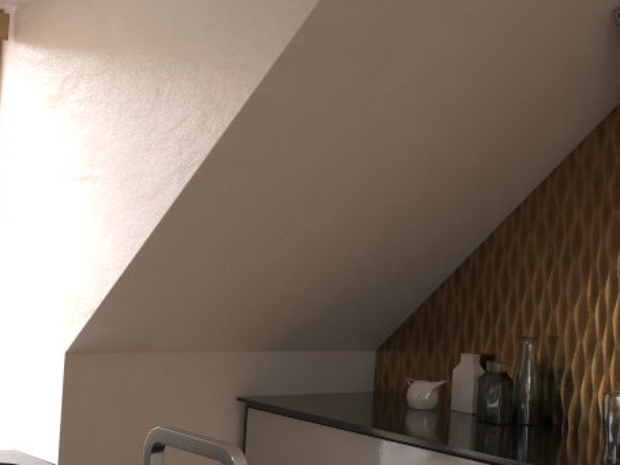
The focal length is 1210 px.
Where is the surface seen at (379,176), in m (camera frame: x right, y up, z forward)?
(0.20, 0.16, 3.50)

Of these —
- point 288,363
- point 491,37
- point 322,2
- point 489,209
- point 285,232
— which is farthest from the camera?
point 288,363

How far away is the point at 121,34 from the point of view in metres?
3.50

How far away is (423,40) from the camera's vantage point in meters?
3.05

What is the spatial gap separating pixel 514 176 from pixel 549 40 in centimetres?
63

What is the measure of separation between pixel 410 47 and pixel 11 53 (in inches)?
64.1

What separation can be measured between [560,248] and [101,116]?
1.48m

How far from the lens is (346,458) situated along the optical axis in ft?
11.9

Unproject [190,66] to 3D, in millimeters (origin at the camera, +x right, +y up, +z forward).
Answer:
(-318, 442, 3210)

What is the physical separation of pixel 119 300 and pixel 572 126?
1.46 metres

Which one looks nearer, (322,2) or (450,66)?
(322,2)

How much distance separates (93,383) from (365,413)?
85cm

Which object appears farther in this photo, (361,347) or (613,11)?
(361,347)

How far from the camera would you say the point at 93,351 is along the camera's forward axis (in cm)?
372

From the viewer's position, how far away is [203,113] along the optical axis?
124 inches

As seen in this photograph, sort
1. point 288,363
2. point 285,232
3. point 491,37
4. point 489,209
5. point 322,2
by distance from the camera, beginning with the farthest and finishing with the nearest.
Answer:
point 288,363
point 489,209
point 285,232
point 491,37
point 322,2

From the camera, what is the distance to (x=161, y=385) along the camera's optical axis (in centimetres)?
388

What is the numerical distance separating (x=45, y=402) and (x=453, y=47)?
5.49ft

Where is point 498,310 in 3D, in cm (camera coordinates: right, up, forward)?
(62, -26, 399)

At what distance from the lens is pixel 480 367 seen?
3987 millimetres

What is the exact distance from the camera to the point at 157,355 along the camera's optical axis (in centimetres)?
387

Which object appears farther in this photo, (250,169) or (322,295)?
(322,295)

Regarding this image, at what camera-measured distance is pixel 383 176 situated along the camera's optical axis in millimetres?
3506
